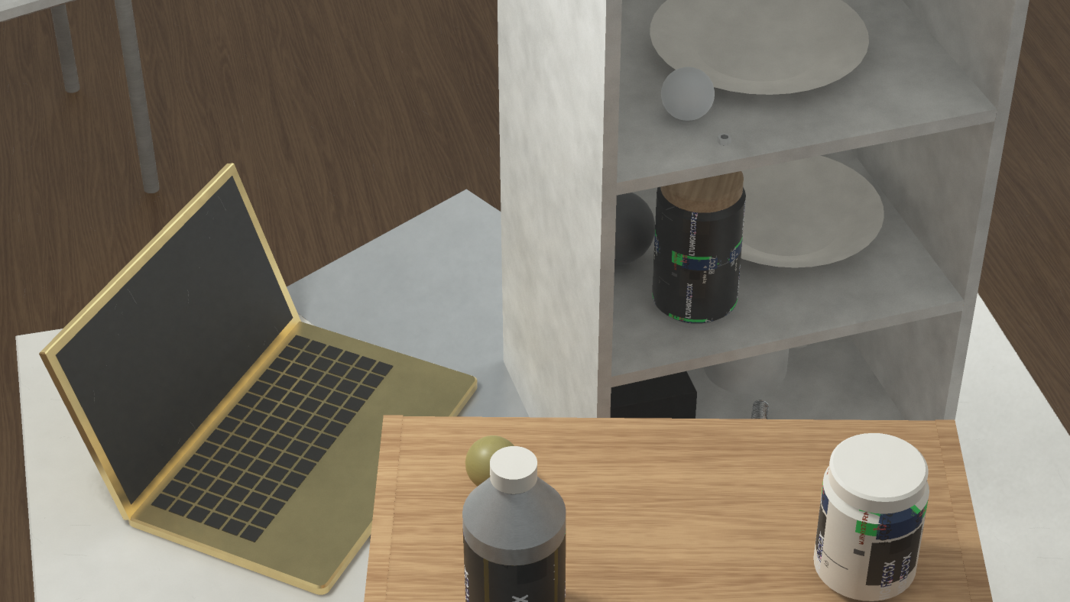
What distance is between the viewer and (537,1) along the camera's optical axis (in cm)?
164.9

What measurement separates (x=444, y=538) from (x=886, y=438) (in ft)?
1.036

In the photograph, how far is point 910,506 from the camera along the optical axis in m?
1.337

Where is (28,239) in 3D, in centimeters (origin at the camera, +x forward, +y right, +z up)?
(358.1, -88.8, 10.8)

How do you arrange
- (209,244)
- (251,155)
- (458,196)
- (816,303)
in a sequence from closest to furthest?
(816,303)
(209,244)
(458,196)
(251,155)

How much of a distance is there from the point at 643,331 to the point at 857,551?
436 millimetres

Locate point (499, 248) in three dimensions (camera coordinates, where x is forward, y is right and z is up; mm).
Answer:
(2184, -38, 56)

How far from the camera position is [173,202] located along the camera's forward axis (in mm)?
3662

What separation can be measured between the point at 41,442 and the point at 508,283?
18.63 inches

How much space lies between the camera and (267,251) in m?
2.028

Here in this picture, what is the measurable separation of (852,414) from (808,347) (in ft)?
0.339

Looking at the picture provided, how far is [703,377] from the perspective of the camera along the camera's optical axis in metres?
2.008

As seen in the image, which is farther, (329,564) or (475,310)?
(475,310)

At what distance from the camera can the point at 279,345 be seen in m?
2.046

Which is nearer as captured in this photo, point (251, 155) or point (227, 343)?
point (227, 343)

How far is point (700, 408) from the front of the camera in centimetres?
197.3

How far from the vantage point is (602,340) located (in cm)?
167.8
